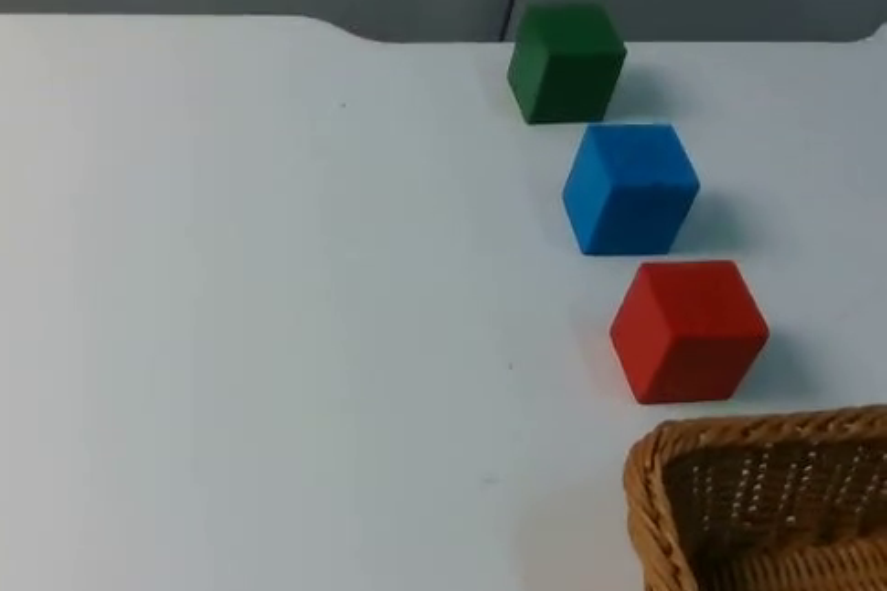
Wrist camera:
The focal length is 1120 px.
The blue cube width?
A. 15.2 cm B. 3.5 cm C. 7.3 cm
C.
